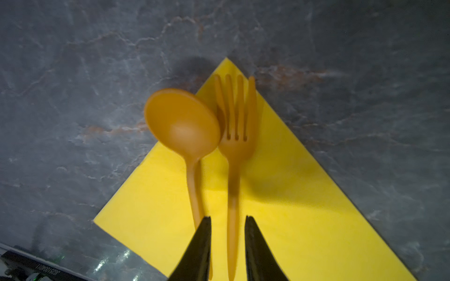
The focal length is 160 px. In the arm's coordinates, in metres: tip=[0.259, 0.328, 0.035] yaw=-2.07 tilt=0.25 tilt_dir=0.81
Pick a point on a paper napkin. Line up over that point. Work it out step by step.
Paper napkin: at (292, 206)
Spot straight below the gripper: (231, 204)
Gap right in the picture ~ 0.040 m
Gap up in the picture ~ 0.002 m
Picture right, in the arm's axes = (cos(yaw), sin(yaw)) = (cos(-2.07), sin(-2.07)) = (-0.479, -0.878)
Picture up, in the arm's axes = (-sin(yaw), cos(yaw)) = (0.878, -0.479)
Move = gap right * picture right + gap up * picture up = 0.040 * (-0.479, -0.878) + 0.002 * (0.878, -0.479) = (-0.017, -0.036) m
Goal = tip + move = (0.259, 0.328) + (-0.017, -0.036) = (0.242, 0.292) m
Length of the move = sqrt((-0.017)**2 + (-0.036)**2) = 0.040 m
Lined up before moving (within 0.02 m)? 0.040 >= 0.02, so no
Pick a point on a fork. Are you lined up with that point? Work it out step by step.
Fork: at (234, 170)
Spot straight below the gripper: (231, 204)
Gap right in the picture ~ 0.002 m
Gap up in the picture ~ 0.026 m
Picture right, in the arm's axes = (cos(yaw), sin(yaw)) = (cos(-2.07), sin(-2.07)) = (-0.479, -0.878)
Picture up, in the arm's axes = (-sin(yaw), cos(yaw)) = (0.878, -0.479)
Move = gap right * picture right + gap up * picture up = 0.002 * (-0.479, -0.878) + 0.026 * (0.878, -0.479) = (0.022, -0.014) m
Goal = tip + move = (0.259, 0.328) + (0.022, -0.014) = (0.281, 0.314) m
Length of the move = sqrt(0.022**2 + (-0.014)**2) = 0.026 m
Lined up (within 0.02 m)? 0.026 >= 0.02, so no
